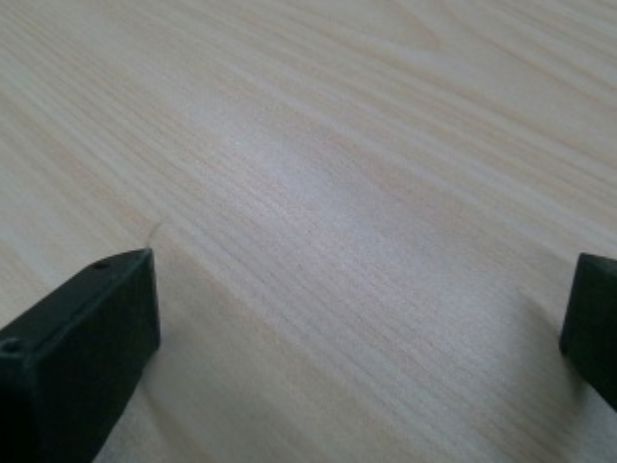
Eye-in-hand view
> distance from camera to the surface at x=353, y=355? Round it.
Approximately 10 centimetres.
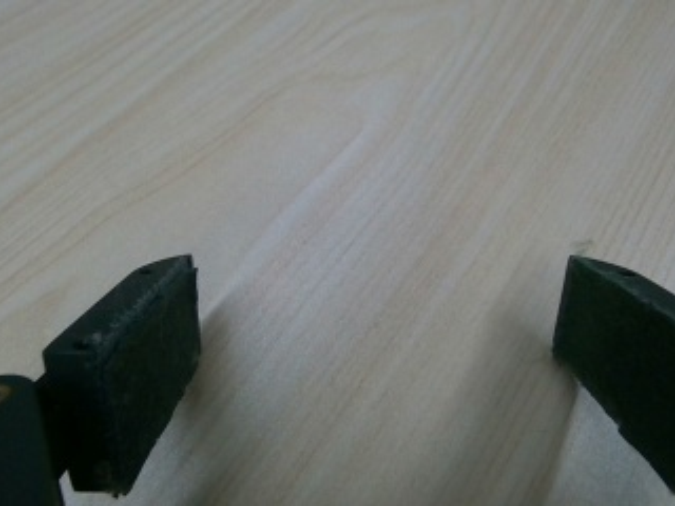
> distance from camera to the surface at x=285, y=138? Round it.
Approximately 13 centimetres.
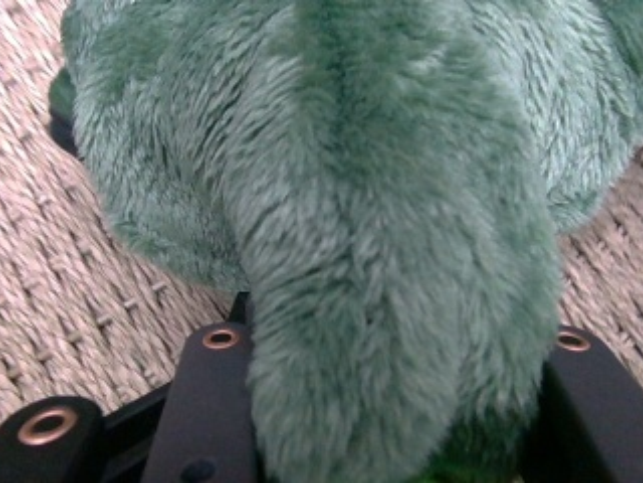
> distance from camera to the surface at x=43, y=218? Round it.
Approximately 16 centimetres.
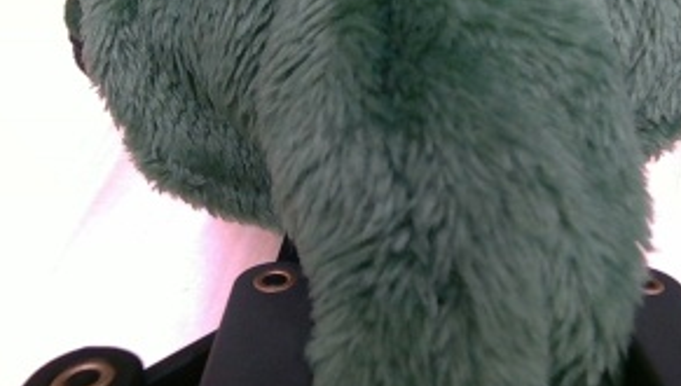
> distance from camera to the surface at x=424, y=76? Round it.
Approximately 6 centimetres.
